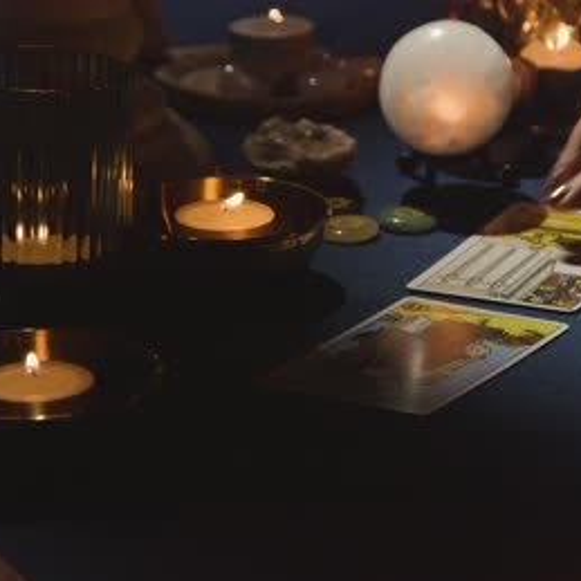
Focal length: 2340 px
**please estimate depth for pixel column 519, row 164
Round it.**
44 in

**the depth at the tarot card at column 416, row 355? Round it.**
35 in

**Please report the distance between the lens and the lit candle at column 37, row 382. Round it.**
31 in

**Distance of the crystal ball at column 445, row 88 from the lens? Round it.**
42 in

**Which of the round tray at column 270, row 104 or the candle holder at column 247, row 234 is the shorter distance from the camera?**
the candle holder

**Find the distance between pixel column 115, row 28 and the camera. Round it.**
39 in

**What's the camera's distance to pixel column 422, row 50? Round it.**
42 in

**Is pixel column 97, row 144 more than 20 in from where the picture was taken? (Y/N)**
Y

